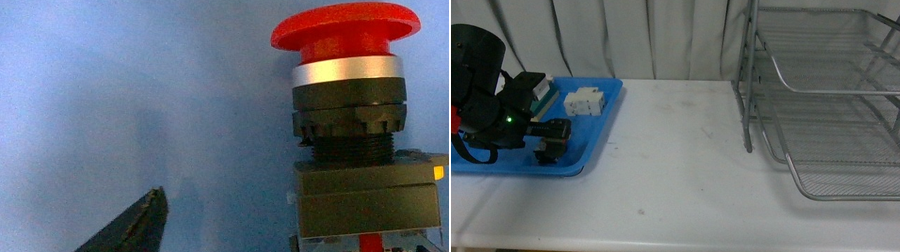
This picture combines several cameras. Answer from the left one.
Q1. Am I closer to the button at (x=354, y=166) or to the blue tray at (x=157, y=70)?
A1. The closer one is the button.

